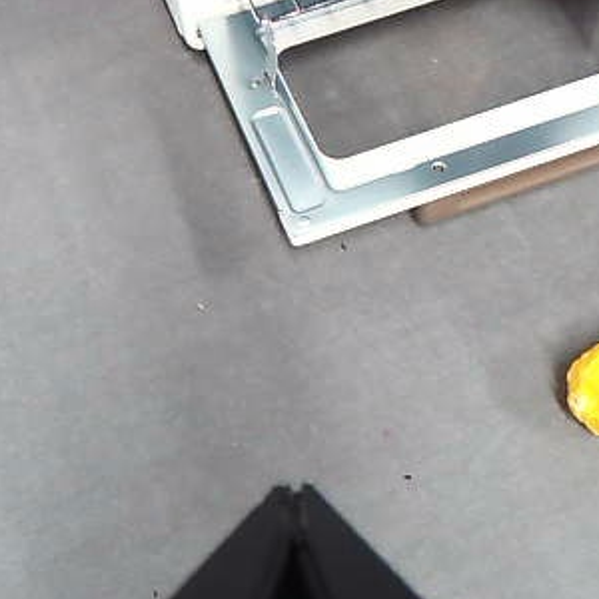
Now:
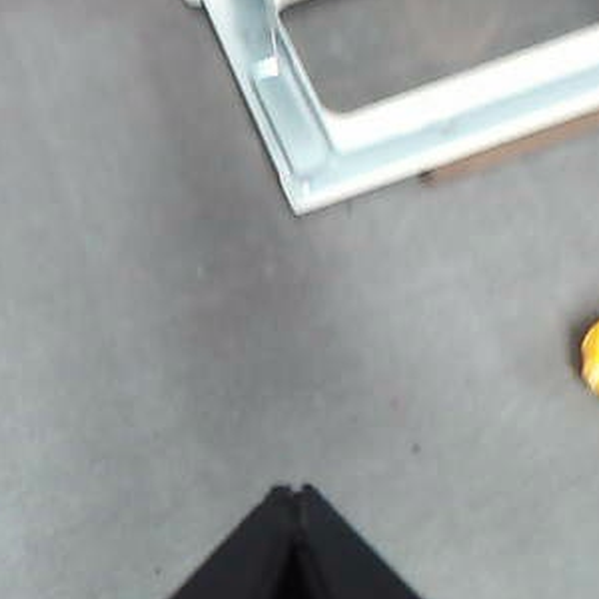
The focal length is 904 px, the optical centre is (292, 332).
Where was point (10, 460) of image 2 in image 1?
[12, 485]
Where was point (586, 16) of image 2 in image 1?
[568, 70]
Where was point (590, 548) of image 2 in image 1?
[575, 573]
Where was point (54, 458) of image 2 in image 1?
[56, 483]
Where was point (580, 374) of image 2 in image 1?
[564, 405]
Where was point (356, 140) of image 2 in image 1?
[352, 180]
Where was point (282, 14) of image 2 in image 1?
[282, 63]
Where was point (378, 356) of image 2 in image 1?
[371, 387]
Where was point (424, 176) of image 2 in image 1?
[416, 214]
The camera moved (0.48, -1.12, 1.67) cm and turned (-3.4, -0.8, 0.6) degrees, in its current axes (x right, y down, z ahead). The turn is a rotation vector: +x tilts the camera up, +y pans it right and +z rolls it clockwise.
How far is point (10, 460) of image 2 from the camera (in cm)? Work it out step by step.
Same point in image 1: (12, 485)
Lens distortion: small
With the camera's turn undone = (12, 485) rotated by (3.4, 0.8, -0.6) degrees = (29, 433)
Shift in y = 433 - 460 = -27 px
Pixels from centre = 433 - 332 = 101 px
Depth = (focal length × move down - pixels from centre × move ahead) / shift = (904 × (-1.12) - 101 × 1.67) / (-27) = (-1012.48 - 168.67) / (-27) = -1181.15 / (-27) = 43.7 cm
